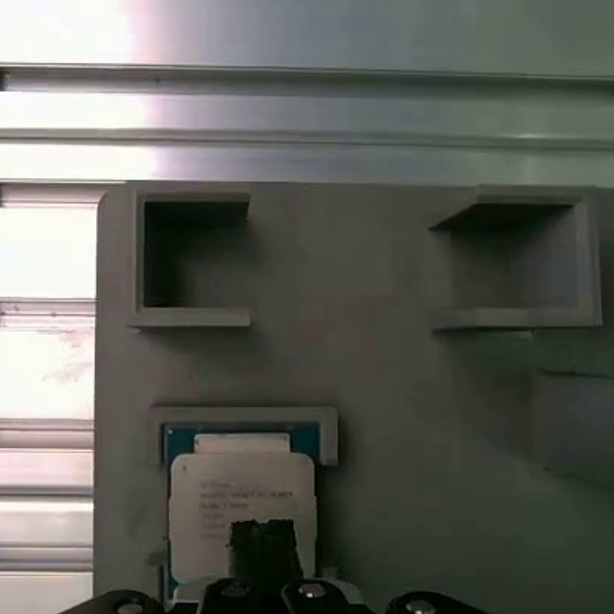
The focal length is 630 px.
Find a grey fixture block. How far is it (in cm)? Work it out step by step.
Position in the image: (516, 254)
Edge pixels: (438, 259), (598, 256)
Size in pixels = √((598 - 438)² + (259 - 256)²) = 160 px
Real size ≈ 4.8 cm
Depth = focal length × real size / size in pixels = 630 × 4.8 / 160 = 18.9 cm
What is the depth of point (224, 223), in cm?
19.5
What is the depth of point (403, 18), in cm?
21.2
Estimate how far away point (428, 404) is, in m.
0.199
